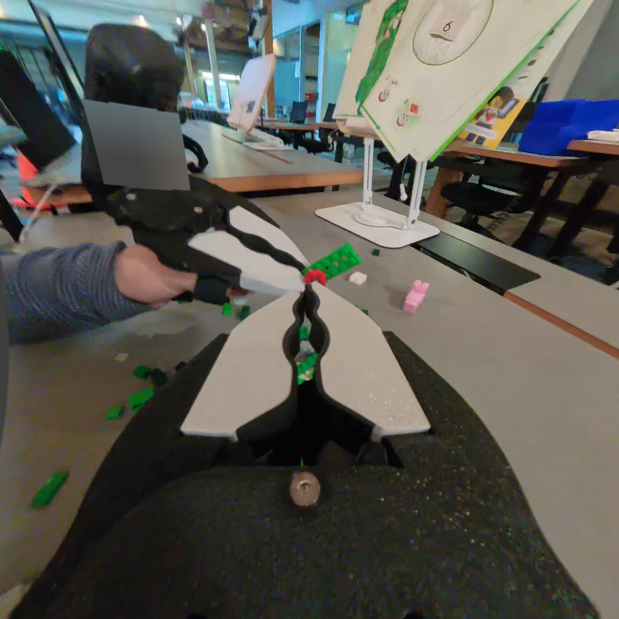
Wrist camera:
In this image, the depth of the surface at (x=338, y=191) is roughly 0.74 meters.
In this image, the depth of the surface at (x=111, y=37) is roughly 0.12 meters.
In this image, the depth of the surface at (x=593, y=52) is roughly 2.44 meters.
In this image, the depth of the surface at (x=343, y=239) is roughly 0.47 meters.
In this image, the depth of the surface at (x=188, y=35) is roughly 4.86 meters.
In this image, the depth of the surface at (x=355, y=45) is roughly 0.50 meters.
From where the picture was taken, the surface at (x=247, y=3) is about 4.84 meters away.
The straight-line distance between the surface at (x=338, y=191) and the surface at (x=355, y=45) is 0.29 meters.
